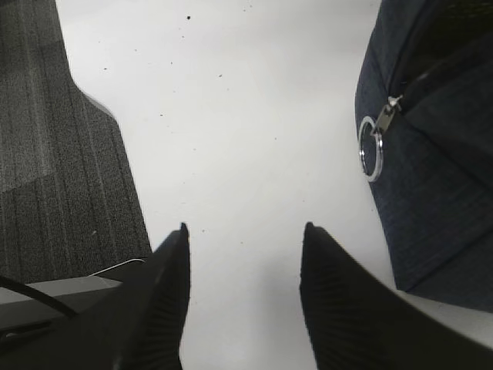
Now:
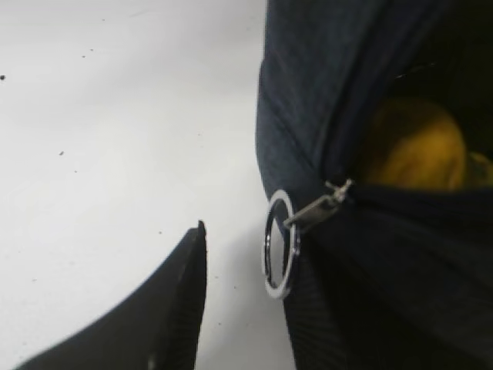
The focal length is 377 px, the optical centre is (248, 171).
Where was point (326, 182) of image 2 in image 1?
[389, 96]
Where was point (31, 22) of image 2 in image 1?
out of view
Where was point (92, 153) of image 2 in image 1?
[239, 79]
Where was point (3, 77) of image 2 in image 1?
[189, 17]
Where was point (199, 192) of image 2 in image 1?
[306, 119]
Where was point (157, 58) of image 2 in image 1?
[296, 19]
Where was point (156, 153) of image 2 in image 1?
[282, 87]
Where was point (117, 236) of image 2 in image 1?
[247, 135]
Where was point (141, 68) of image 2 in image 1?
[283, 25]
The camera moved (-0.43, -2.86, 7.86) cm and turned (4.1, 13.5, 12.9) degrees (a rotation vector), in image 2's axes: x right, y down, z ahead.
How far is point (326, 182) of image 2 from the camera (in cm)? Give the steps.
Match in image 1: (389, 96)
Lens distortion: small
Without the rotation = (389, 96) rotated by (-4.1, -13.5, -12.9) degrees = (278, 109)
Disparity in y = 109 - 182 = -73 px
Pixels from centre = 109 - 171 = -62 px
Depth = (focal length * move down - pixels from centre * move ahead) / disparity = (377 * (-2.86) - (-62) * 7.86) / (-73) = (-1078.22 - (-487.32)) / (-73) = -590.9 / (-73) = 8.1 cm
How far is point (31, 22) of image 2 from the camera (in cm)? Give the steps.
Match in image 1: out of view, so can't triangulate
Depth by eye ~ 24.5 cm
